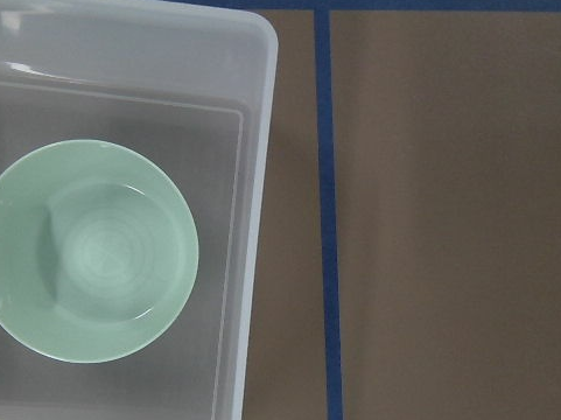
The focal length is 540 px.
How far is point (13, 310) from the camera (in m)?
0.30
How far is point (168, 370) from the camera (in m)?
0.34
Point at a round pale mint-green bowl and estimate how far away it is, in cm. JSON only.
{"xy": [86, 243], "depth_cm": 33.6}
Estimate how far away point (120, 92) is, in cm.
33.6
